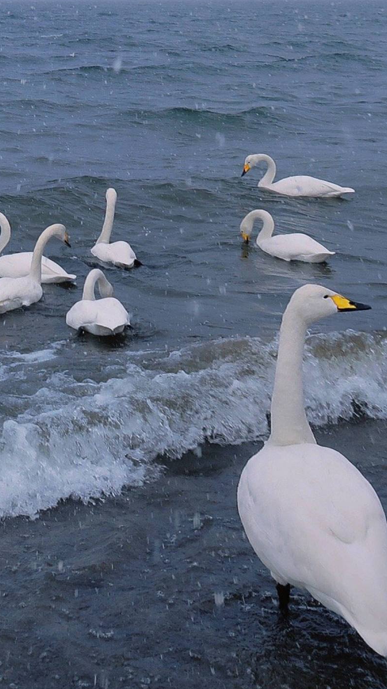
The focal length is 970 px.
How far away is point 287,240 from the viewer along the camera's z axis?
11.6 metres

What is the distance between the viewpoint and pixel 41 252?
978 centimetres

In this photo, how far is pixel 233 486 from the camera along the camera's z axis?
5864mm

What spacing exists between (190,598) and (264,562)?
44cm

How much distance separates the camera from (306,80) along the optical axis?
29.7 meters

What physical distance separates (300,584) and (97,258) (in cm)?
739

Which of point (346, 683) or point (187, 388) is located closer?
point (346, 683)

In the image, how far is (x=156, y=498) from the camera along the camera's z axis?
18.7 feet

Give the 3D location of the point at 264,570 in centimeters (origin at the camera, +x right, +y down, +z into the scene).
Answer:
(34, 109, 491)

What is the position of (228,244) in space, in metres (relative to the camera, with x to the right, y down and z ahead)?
(0.44, -1.26, 12.19)

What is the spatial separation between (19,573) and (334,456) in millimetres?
1623

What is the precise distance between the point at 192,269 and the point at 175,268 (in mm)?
192

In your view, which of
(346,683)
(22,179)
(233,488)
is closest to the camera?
(346,683)

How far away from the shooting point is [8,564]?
16.2 ft

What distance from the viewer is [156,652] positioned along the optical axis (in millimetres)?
4237

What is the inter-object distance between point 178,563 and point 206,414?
6.24 ft

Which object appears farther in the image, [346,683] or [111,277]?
[111,277]

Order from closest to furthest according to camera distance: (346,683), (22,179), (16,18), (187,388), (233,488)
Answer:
(346,683)
(233,488)
(187,388)
(22,179)
(16,18)

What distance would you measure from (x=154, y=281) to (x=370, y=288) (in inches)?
88.3

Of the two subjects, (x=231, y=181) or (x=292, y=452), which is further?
(x=231, y=181)

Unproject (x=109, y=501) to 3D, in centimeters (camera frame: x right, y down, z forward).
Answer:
(-48, 89, 568)

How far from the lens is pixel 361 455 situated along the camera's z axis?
638 cm

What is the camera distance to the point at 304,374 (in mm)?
7454
